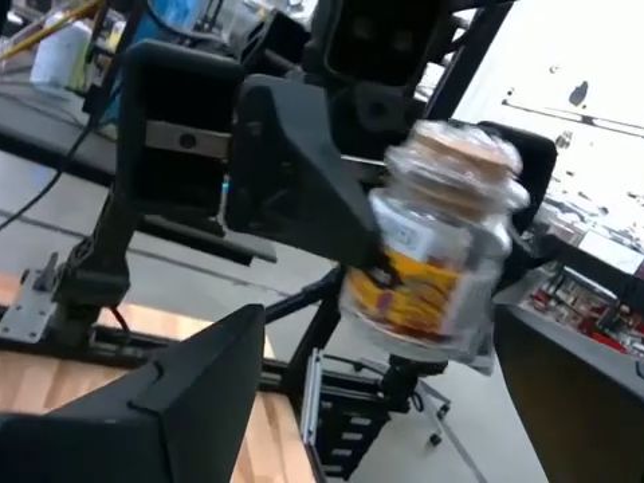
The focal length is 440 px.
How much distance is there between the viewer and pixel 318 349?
2.481 feet

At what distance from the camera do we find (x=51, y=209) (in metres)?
2.76

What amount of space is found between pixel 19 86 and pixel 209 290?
169.7 centimetres

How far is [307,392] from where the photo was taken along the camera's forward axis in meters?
0.74

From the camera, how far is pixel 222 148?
0.536 feet

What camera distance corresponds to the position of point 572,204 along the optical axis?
161.49 inches

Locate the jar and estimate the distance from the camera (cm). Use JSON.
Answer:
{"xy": [439, 242], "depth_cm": 10.4}

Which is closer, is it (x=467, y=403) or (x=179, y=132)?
(x=179, y=132)

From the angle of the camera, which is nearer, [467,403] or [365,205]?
[365,205]

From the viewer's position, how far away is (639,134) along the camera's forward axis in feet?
11.28

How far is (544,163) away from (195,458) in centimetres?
18.7

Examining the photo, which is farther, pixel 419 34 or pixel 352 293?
pixel 419 34

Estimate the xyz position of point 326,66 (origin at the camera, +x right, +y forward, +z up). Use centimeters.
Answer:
(0.2, 18.4, 7.4)

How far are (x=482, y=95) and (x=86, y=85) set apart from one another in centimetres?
438.5

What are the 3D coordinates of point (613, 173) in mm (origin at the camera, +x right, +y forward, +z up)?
(2601, 3717, 604)

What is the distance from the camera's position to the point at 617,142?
3.63 m

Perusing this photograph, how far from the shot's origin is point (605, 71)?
3.61 meters

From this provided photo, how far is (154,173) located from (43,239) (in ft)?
8.78
